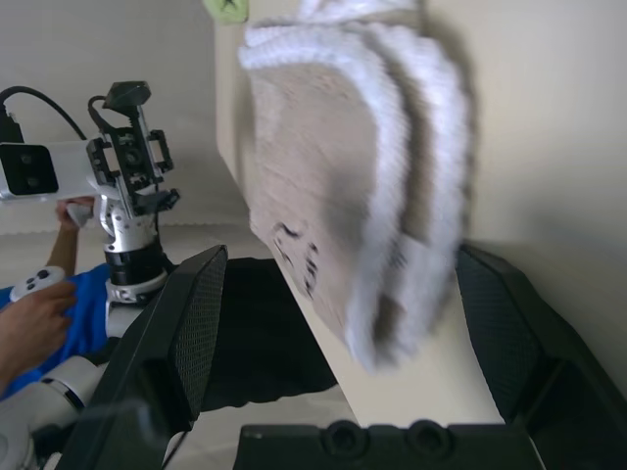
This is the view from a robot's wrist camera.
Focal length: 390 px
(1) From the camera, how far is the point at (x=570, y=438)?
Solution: 7.2 centimetres.
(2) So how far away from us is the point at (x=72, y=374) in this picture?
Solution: 32.1 centimetres.
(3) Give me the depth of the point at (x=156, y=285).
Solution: 44.0 centimetres.
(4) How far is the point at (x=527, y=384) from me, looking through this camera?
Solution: 7.9 centimetres.
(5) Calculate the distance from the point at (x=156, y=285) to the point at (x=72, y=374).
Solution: 13.5 centimetres.
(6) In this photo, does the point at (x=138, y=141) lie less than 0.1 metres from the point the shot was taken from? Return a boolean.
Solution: False
